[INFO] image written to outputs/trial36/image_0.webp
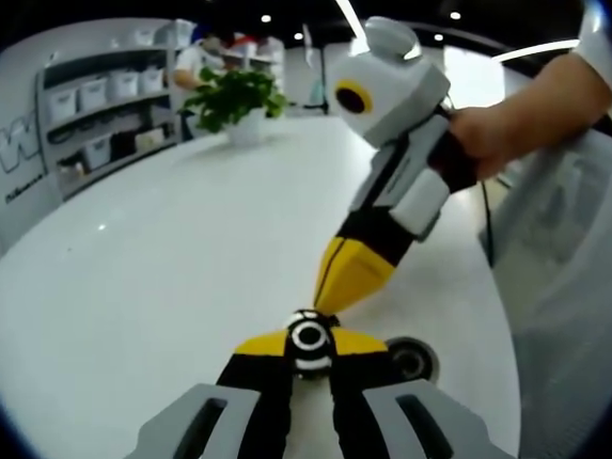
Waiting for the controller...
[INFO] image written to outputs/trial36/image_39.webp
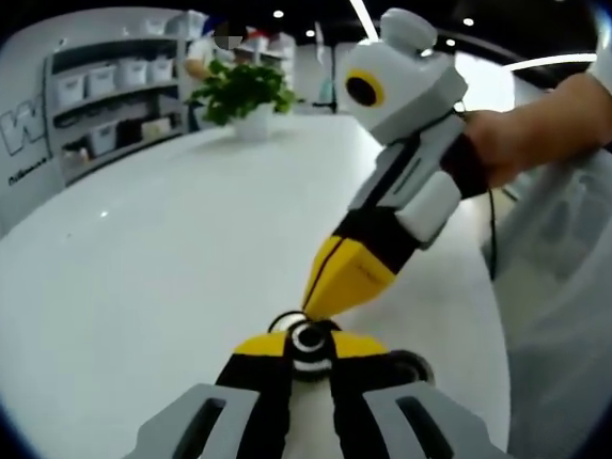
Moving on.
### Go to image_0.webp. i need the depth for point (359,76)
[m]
about 0.114 m

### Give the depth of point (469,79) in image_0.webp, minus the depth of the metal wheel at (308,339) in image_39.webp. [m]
3.002 m

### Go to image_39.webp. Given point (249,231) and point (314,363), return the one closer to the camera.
point (314,363)

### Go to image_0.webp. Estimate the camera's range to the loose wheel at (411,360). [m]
about 0.099 m

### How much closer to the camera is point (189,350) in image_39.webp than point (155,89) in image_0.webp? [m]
1.403 m

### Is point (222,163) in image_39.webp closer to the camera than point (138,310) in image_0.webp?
no

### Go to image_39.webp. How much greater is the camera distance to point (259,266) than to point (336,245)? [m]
about 0.073 m

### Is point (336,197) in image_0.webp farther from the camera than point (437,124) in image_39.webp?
yes

